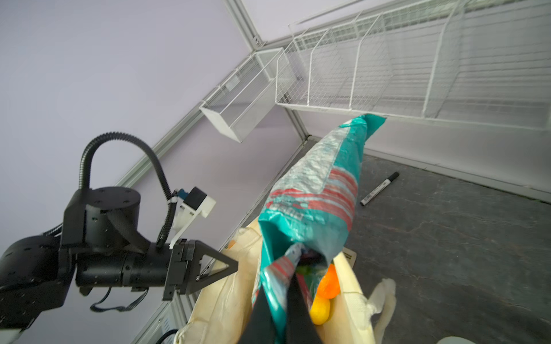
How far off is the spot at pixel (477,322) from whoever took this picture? Around 0.335 meters.
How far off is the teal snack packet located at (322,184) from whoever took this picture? Around 0.098 meters.
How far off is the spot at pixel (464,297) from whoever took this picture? Around 0.359 meters.
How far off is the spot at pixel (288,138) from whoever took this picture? Around 0.876 meters.
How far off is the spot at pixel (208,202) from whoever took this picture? Around 0.319 meters.
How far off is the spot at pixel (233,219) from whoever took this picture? Around 0.803 meters.
